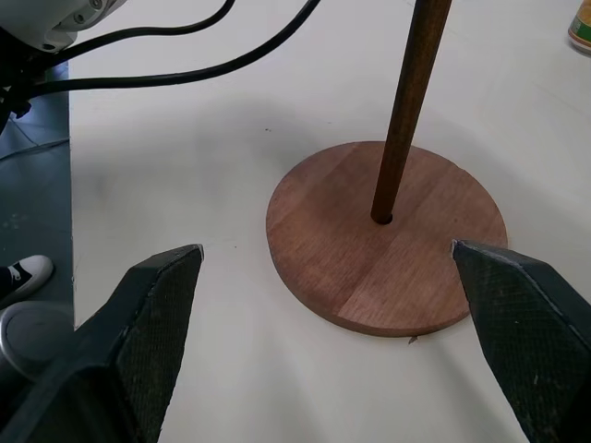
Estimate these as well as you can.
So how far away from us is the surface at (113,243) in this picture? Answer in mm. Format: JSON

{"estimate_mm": 227}

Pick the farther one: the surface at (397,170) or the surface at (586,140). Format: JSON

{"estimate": "surface at (586,140)"}

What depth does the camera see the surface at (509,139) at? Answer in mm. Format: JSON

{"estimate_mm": 273}

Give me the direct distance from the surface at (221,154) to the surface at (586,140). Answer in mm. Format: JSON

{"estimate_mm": 274}

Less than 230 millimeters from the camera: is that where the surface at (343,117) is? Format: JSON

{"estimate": false}

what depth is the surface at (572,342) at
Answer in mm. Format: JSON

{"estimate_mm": 60}

